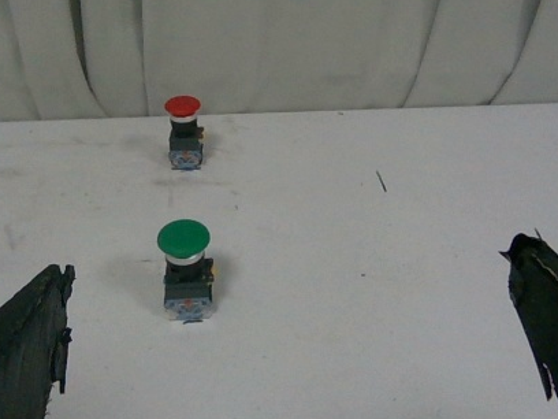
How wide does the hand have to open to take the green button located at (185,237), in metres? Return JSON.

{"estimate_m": 0.036}

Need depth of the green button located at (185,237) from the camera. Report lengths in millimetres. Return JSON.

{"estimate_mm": 394}

